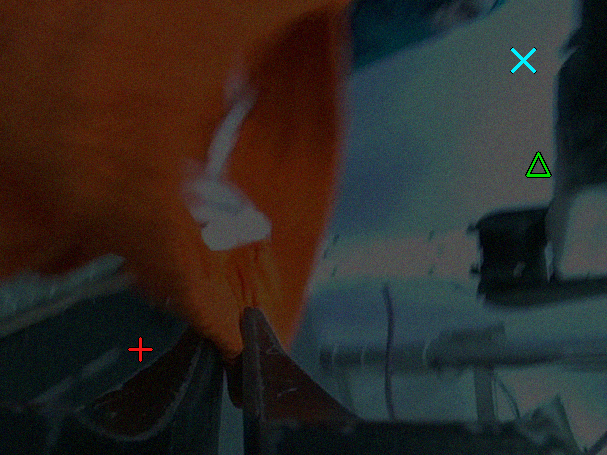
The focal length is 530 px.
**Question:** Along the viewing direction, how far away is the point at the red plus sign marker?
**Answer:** 568 mm

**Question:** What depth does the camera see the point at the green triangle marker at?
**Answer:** 767 mm

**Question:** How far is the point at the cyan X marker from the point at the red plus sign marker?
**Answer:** 609 mm

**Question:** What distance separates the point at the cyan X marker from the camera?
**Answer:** 737 mm

